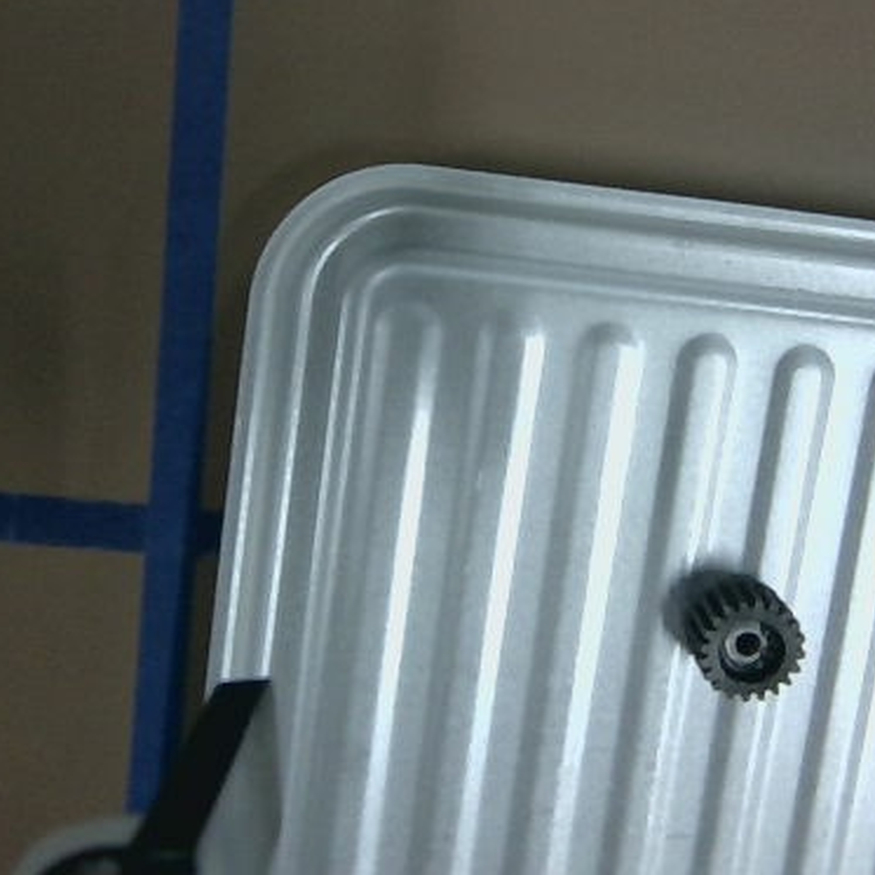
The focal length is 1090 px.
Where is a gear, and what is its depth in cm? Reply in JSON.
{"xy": [744, 634], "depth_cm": 22.2}
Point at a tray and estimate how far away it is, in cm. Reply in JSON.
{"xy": [536, 399], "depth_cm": 21.7}
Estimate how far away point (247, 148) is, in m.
0.208
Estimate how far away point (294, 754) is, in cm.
22.3
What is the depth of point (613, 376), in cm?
21.8
